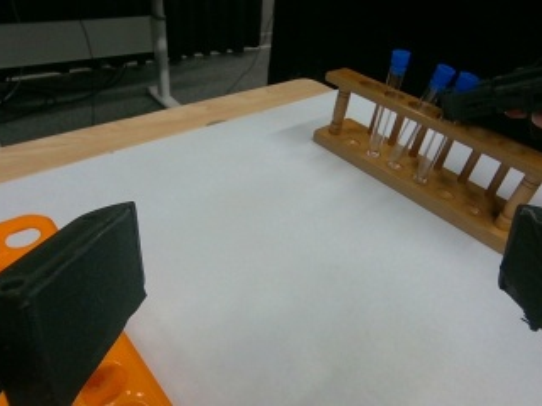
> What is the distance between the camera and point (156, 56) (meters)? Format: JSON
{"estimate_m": 1.705}
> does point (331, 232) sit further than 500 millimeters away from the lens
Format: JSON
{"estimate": false}
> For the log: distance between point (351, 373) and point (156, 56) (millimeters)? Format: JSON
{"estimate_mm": 1767}
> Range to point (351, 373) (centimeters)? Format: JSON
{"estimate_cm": 22.6}
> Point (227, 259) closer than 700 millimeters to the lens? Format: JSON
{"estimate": true}
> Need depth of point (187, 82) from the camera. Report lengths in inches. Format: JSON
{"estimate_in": 81.6}
